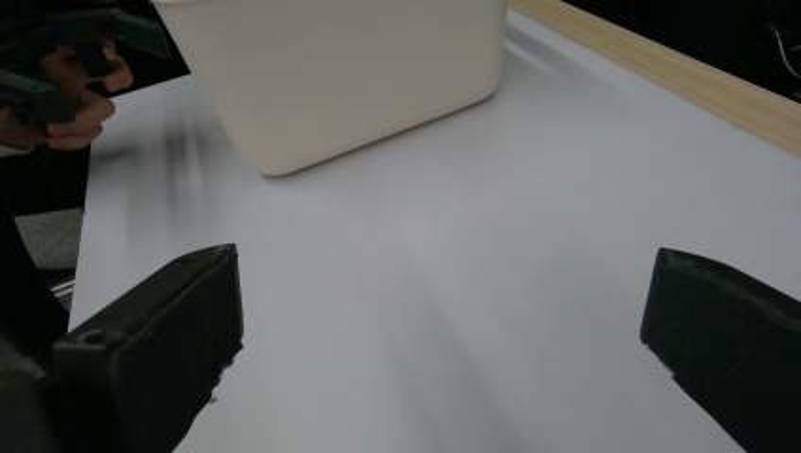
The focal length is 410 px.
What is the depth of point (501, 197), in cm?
30.0
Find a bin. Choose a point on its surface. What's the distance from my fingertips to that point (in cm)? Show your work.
Where the fingertips would meet: pixel (432, 250), depth ≈ 11.2 cm
Bin: pixel (350, 65), depth ≈ 29.7 cm
Forward = object depth - fingertip depth = 29.7 - 11.2 = 18.5 cm
Right of the fingertips ≈ -4.5 cm
Down from the fingertips ≈ -12.3 cm
Distance = √(forward² + right² + down²) = √(18.5² + (-4.5)² + (-12.3)²) = 22.7 cm
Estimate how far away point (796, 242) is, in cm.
23.9
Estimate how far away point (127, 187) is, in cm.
38.1
